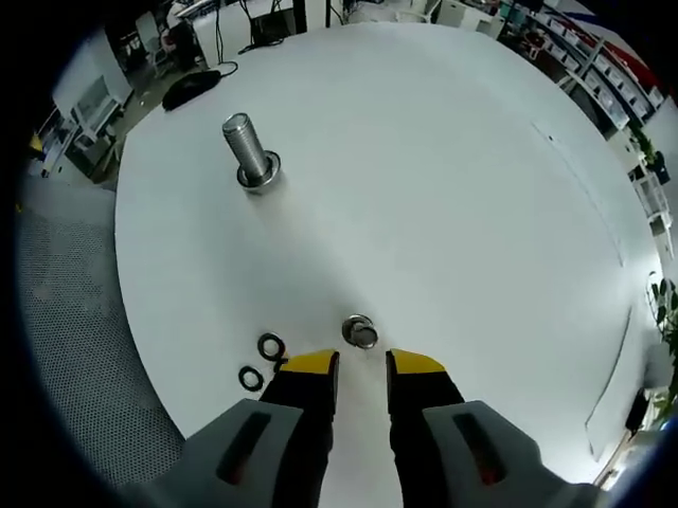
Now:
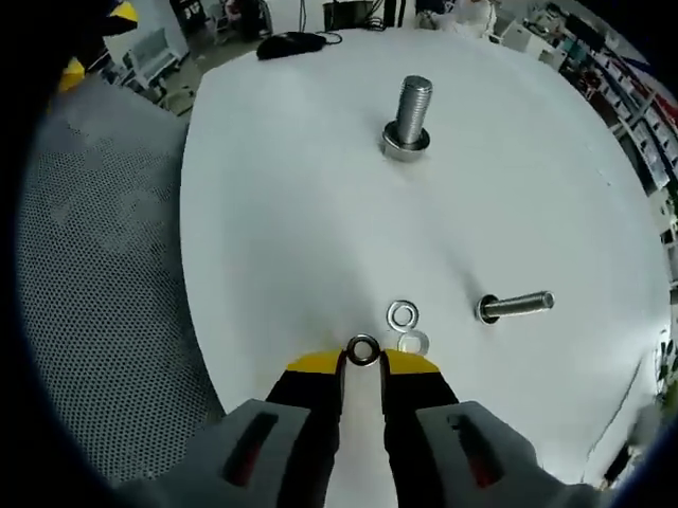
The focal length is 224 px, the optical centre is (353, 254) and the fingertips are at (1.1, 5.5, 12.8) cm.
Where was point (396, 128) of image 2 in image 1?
[244, 166]
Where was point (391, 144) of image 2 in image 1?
[245, 182]
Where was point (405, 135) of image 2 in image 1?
[253, 170]
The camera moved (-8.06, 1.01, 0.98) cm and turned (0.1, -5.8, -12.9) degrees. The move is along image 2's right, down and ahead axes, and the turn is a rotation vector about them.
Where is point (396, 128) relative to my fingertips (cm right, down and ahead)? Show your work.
In image 1: (244, 166)
Lens distortion: too large to triangulate
Depth ~ 14.1 cm
Right of the camera ~ 3.1 cm
Down from the camera ~ -9.0 cm
Offset = (right, down, depth) - fingertips = (3.1, -9.0, 14.1) - (1.1, 5.5, 12.8) = (2.0, -14.5, 1.3) cm
If I closed now, would that point be between the fingertips? no
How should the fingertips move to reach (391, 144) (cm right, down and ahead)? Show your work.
In image 1: (245, 182)
Lens distortion: too large to triangulate
Depth ~ 15.0 cm
Right of the camera ~ 2.8 cm
Down from the camera ~ -8.1 cm
Offset = (right, down, depth) - fingertips = (2.8, -8.1, 15.0) - (1.1, 5.5, 12.8) = (1.7, -13.6, 2.2) cm
If I closed now, would that point be between the fingertips? no
